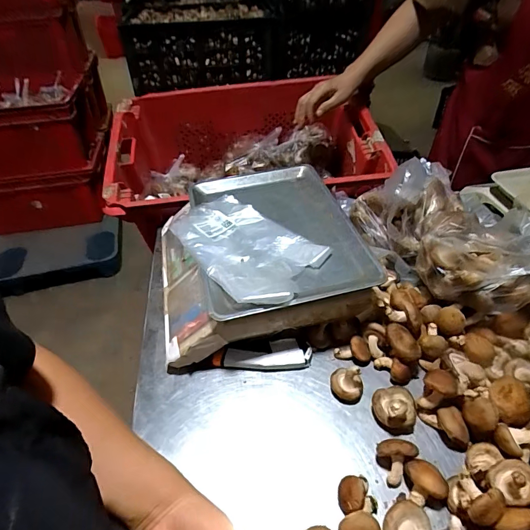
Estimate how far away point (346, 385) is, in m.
0.465
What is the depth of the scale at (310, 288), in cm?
62.0
